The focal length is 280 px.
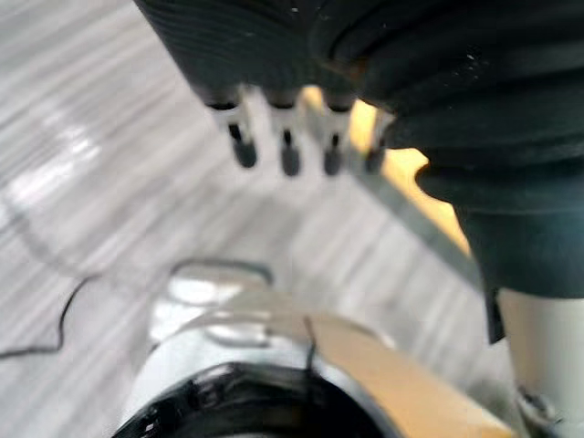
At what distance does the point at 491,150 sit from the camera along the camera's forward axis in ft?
0.207

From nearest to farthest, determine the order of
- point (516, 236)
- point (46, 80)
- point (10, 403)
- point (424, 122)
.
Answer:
point (424, 122) → point (516, 236) → point (10, 403) → point (46, 80)

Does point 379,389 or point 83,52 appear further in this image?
point 83,52

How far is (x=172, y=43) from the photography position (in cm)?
7.9

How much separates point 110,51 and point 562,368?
0.817 meters

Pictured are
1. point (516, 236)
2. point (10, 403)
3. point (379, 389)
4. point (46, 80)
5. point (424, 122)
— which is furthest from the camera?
point (46, 80)

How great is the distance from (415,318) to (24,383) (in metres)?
0.753

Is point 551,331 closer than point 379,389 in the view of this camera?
Yes

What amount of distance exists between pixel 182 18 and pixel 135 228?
53.3 cm

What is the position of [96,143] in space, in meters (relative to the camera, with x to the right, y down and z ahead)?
(-0.396, -0.161, 0.536)

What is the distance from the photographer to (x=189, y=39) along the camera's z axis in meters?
0.076

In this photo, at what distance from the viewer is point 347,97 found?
0.359ft

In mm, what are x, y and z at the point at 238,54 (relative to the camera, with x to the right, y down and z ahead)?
(-18, -51, 82)

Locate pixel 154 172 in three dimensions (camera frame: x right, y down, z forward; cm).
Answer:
(-29.1, -10.9, 55.2)

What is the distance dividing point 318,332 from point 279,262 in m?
0.393

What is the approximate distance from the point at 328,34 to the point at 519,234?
0.084 m

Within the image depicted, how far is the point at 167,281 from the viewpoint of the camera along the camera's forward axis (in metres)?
0.520

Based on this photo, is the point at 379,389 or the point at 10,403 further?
the point at 10,403

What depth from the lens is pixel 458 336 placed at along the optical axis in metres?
0.672

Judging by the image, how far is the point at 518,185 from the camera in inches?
2.80

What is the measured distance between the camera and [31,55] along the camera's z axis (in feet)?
1.766

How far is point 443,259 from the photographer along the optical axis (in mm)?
701
